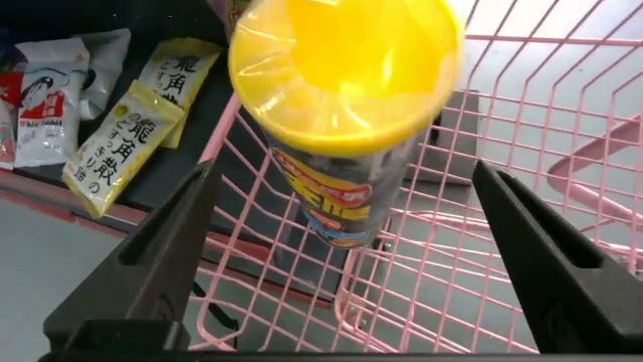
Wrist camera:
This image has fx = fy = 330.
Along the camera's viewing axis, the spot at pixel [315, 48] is 96 mm out.
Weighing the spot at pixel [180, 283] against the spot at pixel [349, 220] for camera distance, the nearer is the spot at pixel [180, 283].
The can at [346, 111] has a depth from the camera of 92 mm.
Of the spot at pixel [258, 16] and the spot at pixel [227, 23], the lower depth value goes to the spot at pixel [258, 16].
